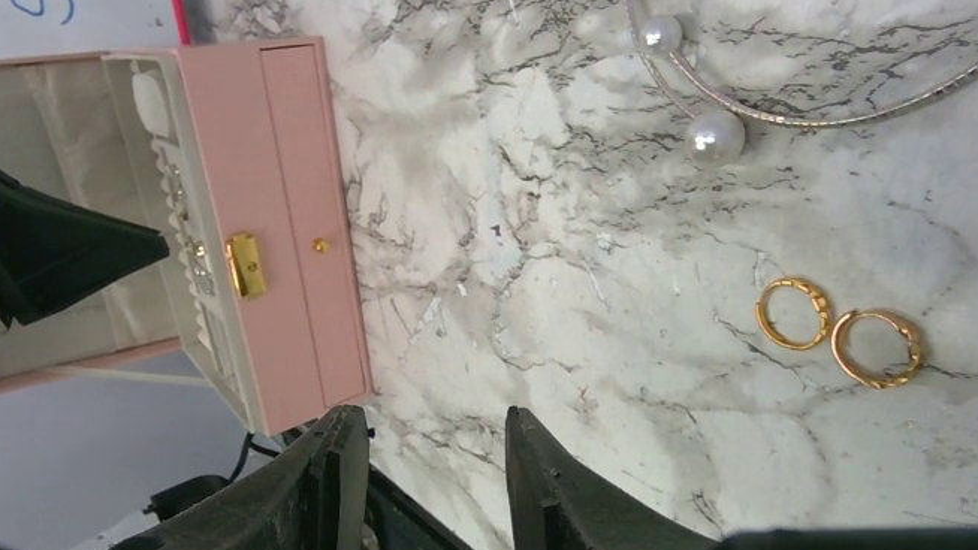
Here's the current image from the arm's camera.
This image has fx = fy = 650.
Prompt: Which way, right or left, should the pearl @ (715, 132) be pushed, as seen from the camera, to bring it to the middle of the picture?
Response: Left

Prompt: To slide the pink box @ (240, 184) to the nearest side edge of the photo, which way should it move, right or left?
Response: Left

